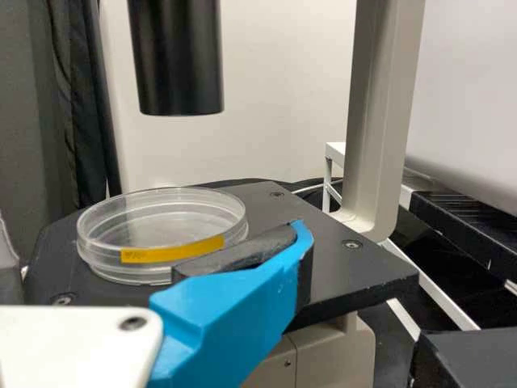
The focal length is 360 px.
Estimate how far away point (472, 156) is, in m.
0.341
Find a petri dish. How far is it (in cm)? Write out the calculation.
Position in the image: (135, 234)
Edge pixels: (77, 247), (247, 224)
Size in pixels = √((247 - 77)² + (247 - 224)²) = 172 px
Physical size ≈ 9.4 cm
Distance = focal length · physical size / size in pixels = 360 · 9.4 / 172 = 19.7 cm
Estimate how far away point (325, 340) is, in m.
0.234
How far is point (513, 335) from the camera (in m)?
0.180
